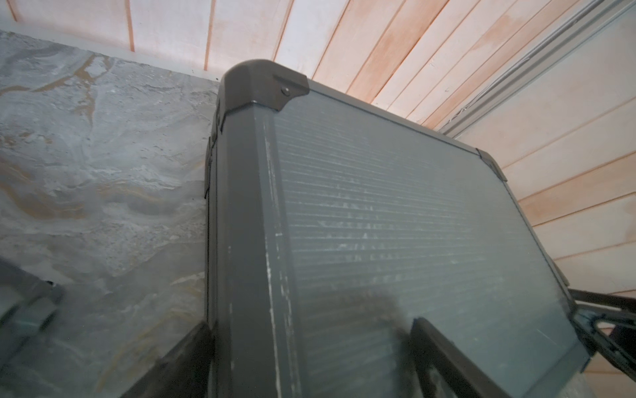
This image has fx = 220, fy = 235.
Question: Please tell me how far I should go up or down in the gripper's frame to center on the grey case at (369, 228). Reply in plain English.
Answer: The TCP, moving up or down in the tool frame to center on the grey case at (369, 228), needs to go 0.028 meters up.

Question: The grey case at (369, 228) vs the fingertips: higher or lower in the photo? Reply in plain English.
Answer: The grey case at (369, 228) is higher in the photo.

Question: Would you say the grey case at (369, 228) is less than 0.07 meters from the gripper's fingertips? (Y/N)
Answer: Y

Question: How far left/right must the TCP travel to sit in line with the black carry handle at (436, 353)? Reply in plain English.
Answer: Relative to the jaws, the side-to-side position of the black carry handle at (436, 353) is 0.042 meters right.

